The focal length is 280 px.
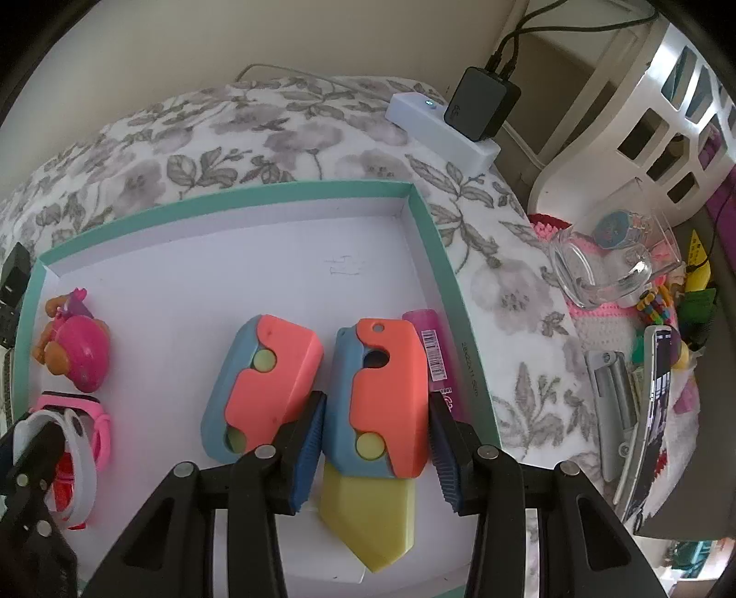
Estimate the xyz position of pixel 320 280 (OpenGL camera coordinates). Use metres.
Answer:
(-0.030, 0.024, -0.156)

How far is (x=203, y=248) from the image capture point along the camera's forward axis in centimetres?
14.9

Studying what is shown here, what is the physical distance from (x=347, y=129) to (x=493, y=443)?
10.77 inches

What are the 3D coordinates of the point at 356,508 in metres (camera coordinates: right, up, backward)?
(-0.006, -0.067, -0.086)

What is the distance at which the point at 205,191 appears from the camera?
0.168 metres

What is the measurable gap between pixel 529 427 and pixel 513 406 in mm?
19

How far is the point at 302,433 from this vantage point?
8.7cm

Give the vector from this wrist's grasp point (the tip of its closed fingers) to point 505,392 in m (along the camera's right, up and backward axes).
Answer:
(0.079, -0.005, -0.026)

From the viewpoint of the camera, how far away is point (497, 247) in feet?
0.651

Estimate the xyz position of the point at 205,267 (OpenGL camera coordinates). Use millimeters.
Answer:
(-100, 34, -145)

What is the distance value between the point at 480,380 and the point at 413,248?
91 millimetres

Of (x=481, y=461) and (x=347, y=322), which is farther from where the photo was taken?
(x=347, y=322)

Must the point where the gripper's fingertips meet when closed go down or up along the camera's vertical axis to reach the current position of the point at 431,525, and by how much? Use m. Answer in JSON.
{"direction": "down", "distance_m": 0.069}

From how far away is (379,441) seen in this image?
0.097 metres

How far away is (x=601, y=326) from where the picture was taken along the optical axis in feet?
0.704

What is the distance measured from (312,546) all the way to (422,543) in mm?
57

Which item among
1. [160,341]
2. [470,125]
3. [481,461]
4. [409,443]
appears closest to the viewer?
[481,461]

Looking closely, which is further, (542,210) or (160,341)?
(542,210)

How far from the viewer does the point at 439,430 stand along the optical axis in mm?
93

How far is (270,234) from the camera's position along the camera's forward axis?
0.161 metres

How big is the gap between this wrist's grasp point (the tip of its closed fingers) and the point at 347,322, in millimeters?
45

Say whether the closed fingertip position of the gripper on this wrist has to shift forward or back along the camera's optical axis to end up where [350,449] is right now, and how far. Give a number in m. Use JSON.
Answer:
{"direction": "back", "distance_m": 0.033}

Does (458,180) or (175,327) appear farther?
(458,180)

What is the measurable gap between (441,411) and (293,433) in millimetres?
54

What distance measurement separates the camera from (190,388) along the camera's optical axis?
121 millimetres

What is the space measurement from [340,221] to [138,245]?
5.64 inches

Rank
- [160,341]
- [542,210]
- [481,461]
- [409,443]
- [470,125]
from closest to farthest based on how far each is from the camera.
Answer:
1. [481,461]
2. [409,443]
3. [160,341]
4. [470,125]
5. [542,210]
